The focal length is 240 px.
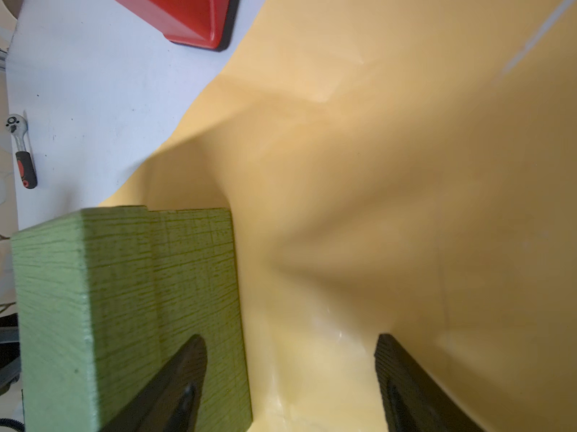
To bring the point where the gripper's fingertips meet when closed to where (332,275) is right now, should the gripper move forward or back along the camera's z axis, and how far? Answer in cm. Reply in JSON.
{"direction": "forward", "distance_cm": 1.9}

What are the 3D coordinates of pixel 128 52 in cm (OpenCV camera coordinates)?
(-14.4, -13.9, 21.6)

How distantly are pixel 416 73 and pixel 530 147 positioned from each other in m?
0.043

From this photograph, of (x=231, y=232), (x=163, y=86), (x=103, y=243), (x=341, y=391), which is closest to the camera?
(x=103, y=243)

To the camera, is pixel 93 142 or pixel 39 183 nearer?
pixel 93 142

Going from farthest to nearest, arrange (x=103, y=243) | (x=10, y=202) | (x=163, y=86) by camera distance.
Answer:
1. (x=10, y=202)
2. (x=163, y=86)
3. (x=103, y=243)

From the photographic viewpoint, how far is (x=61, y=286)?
0.100 metres

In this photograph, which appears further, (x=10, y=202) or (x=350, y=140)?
(x=10, y=202)

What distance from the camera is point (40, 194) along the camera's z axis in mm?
417

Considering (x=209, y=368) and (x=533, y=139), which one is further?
(x=209, y=368)

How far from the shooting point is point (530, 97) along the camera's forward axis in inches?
2.83

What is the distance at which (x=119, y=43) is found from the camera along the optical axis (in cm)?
22.6

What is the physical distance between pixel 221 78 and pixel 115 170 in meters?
0.167

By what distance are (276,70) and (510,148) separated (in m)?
0.103

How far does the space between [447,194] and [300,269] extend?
0.071 m

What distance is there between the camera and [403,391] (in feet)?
0.239

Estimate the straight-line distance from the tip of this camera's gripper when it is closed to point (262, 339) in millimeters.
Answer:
52

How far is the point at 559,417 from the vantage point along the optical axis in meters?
0.075

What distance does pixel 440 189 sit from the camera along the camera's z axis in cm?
8.8

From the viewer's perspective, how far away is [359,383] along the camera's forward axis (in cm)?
11.0

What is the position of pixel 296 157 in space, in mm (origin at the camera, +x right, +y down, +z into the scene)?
(4, -27, 118)

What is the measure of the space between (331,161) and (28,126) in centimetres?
62.0

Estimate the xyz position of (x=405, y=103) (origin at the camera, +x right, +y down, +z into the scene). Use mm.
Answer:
(45, -40, 91)

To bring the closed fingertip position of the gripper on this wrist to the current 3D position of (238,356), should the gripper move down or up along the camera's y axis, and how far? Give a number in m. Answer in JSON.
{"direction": "down", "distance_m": 0.028}

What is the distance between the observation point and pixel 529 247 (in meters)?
0.076

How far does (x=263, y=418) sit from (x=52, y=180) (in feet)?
1.478

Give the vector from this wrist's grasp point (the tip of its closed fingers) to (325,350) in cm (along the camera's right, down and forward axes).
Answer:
(1.8, 1.3, 2.4)
